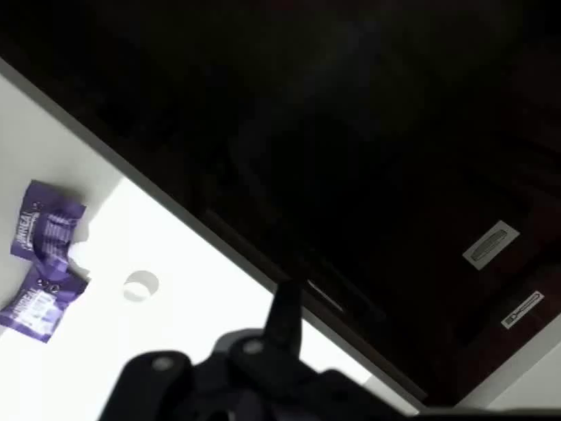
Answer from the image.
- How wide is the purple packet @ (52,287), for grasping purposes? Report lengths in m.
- Around 0.042 meters
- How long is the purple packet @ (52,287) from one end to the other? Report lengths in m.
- Around 0.067 meters
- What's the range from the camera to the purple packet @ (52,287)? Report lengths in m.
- Around 0.448 meters
